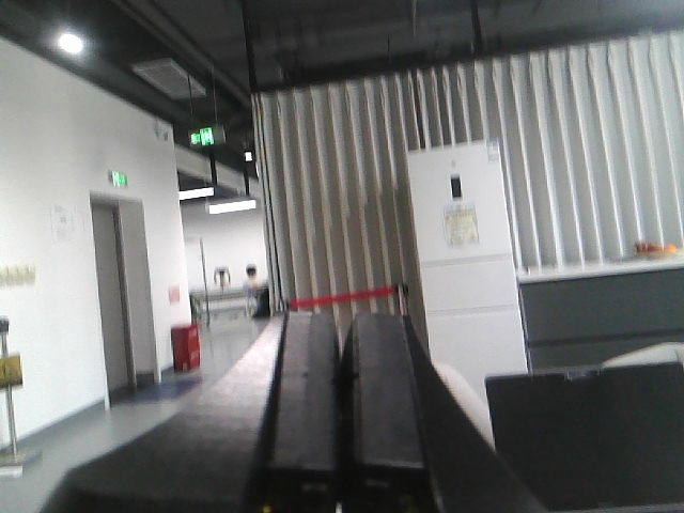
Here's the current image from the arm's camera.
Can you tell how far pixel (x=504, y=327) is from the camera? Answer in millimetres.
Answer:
3250 millimetres
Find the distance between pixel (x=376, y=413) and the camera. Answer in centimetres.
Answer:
8 centimetres
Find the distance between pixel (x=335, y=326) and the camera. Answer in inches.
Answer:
4 inches
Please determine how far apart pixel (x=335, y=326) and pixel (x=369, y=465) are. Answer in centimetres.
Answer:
4 centimetres
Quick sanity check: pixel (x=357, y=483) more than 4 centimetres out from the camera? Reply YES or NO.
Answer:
YES
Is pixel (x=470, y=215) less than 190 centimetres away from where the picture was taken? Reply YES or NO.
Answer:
NO
